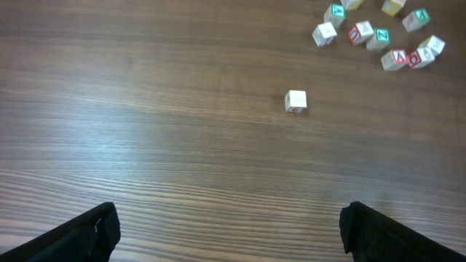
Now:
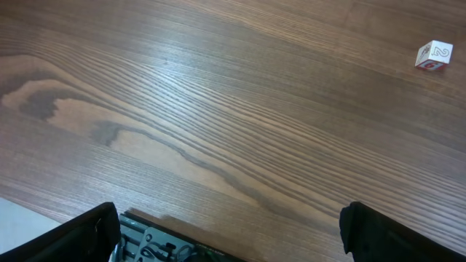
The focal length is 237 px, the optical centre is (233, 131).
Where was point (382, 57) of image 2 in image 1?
[258, 109]
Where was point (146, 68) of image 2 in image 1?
[27, 174]
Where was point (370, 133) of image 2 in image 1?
[265, 180]
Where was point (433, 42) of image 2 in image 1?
[290, 92]
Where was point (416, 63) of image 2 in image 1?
[286, 109]
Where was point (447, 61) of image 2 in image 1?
[305, 105]
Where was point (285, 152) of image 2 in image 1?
[192, 222]
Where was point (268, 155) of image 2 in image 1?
[176, 230]
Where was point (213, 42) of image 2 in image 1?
[98, 130]
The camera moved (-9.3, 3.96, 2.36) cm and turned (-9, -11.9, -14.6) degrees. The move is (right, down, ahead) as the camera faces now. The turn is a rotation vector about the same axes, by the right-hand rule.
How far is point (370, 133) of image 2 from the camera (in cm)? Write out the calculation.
Same point in image 1: (265, 180)
Lens distortion: small
With the camera's turn undone = (265, 180) rotated by (9, 11.9, 14.6) degrees = (306, 157)
Parallax in x = 306 - 370 = -64 px
Pixels from centre = 306 - 233 = 73 px
Depth = (focal length · move right - pixels from centre · move ahead) / parallax = (237 · (-9.3) - 73 · 2.36) / (-64) = (-2204.1 - 172.28) / (-64) = -2376.38 / (-64) = 37.1 cm
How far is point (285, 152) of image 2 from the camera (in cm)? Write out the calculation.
Same point in image 1: (192, 222)
Lens distortion: small
With the camera's turn undone = (192, 222) rotated by (9, 11.9, 14.6) degrees = (226, 174)
Parallax in x = 226 - 285 = -59 px
Pixels from centre = 226 - 233 = -7 px
Depth = (focal length · move right - pixels from centre · move ahead) / parallax = (237 · (-9.3) - (-7) · 2.36) / (-59) = (-2204.1 - (-16.52)) / (-59) = -2187.58 / (-59) = 37.1 cm
